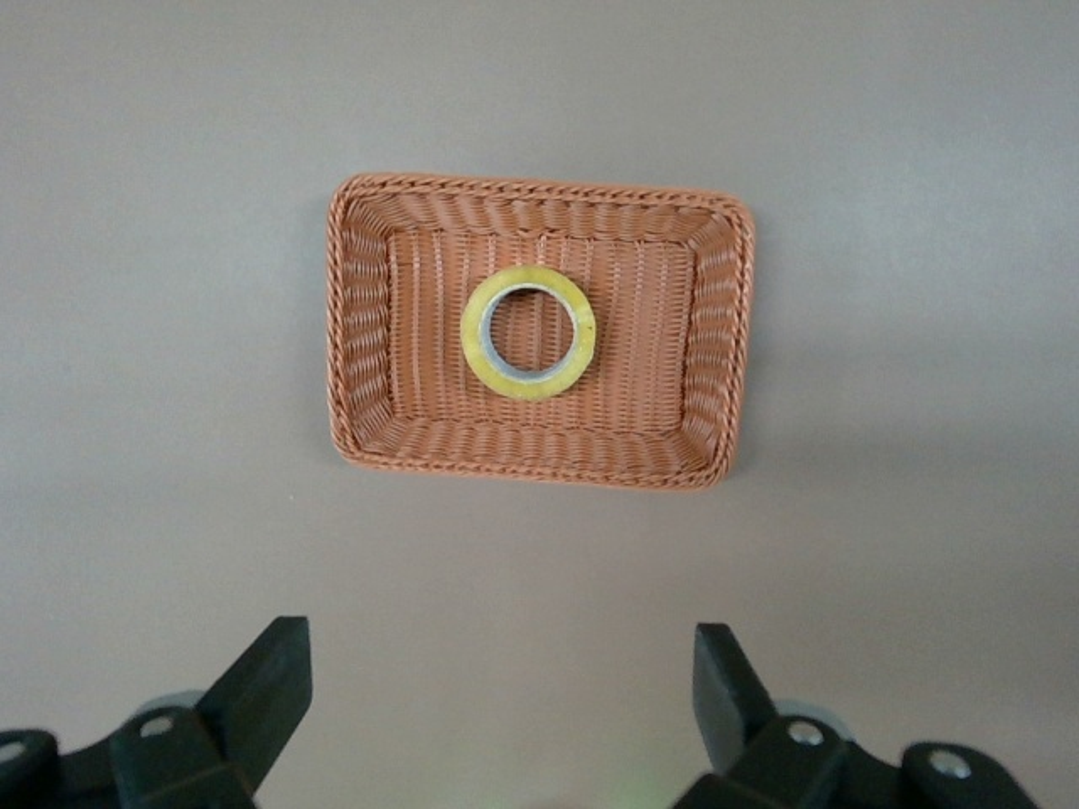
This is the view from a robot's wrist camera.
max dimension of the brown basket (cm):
34.2
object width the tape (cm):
11.1
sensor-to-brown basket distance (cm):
57.7
